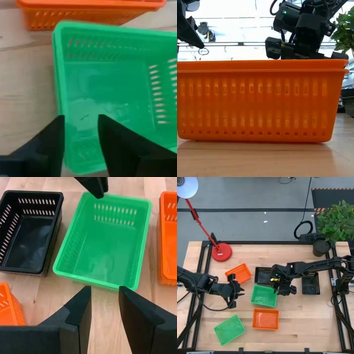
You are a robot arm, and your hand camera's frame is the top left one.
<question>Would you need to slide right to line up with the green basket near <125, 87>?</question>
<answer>Yes</answer>
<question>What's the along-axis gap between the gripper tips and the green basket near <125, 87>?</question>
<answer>Approximately 92 mm</answer>
